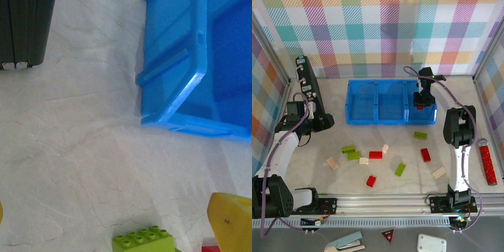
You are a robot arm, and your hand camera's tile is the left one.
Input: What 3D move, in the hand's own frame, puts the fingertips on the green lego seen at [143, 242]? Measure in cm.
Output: right by 4.5 / down by 14.1 / forward by 7.8
